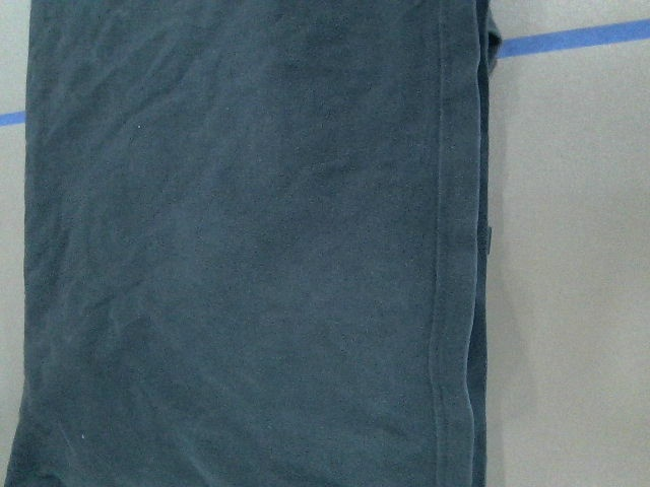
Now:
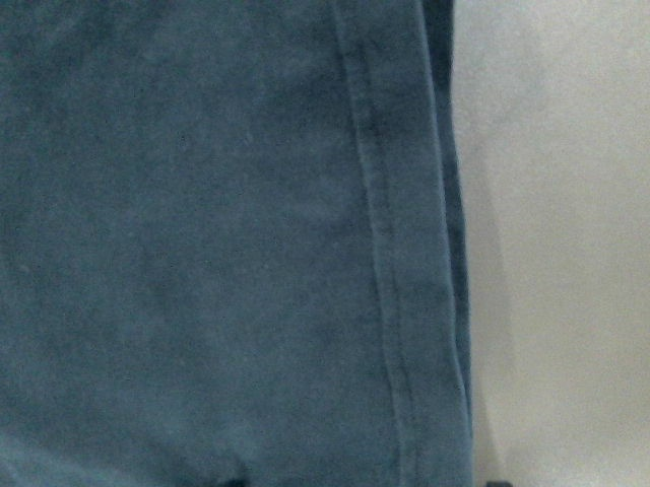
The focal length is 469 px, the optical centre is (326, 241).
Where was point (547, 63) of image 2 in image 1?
[537, 395]
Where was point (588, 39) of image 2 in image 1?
[559, 388]
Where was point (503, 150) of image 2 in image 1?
[509, 431]
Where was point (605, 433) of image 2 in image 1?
out of view
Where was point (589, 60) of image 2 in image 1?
[559, 399]
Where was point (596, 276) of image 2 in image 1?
out of view
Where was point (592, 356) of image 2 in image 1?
out of view
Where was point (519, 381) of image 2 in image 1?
out of view
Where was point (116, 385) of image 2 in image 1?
out of view
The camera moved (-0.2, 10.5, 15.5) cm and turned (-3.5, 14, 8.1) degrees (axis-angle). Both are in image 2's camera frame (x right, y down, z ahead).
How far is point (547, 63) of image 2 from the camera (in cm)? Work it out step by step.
Match in image 1: (537, 395)
Lens distortion: small
With the camera's turn undone = (537, 395) rotated by (3.5, -14, -8.1) degrees = (424, 333)
Disparity in y = 333 - 63 = 270 px
Pixels from centre = 333 - 241 = 92 px
Depth = (focal length * move down - pixels from centre * move ahead) / disparity = (469 * 10.5 - 92 * 15.5) / 270 = (4924.5 - 1426) / 270 = 3498.5 / 270 = 13.0 cm
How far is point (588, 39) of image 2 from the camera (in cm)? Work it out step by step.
Match in image 1: (559, 388)
Lens distortion: small
With the camera's turn undone = (559, 388) rotated by (3.5, -14, -8.1) degrees = (441, 323)
Disparity in y = 323 - 39 = 284 px
Pixels from centre = 323 - 241 = 82 px
Depth = (focal length * move down - pixels from centre * move ahead) / disparity = (469 * 10.5 - 82 * 15.5) / 284 = (4924.5 - 1271) / 284 = 3653.5 / 284 = 12.9 cm
